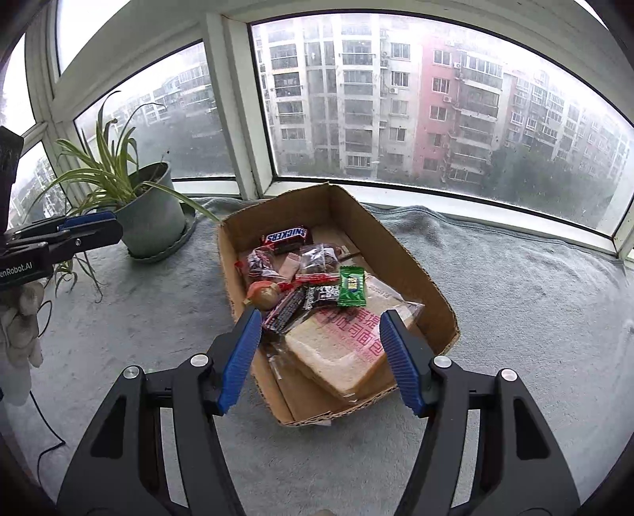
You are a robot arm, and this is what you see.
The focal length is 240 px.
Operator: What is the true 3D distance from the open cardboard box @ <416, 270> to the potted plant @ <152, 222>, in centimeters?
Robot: 36.2 cm
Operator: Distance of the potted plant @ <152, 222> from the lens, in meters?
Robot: 0.308 m
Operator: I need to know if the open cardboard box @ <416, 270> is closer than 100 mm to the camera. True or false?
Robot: False
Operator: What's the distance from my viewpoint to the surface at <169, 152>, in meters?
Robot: 0.434 m
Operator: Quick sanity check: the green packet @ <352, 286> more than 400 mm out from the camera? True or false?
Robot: False
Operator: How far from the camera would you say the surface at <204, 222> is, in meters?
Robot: 0.401 m
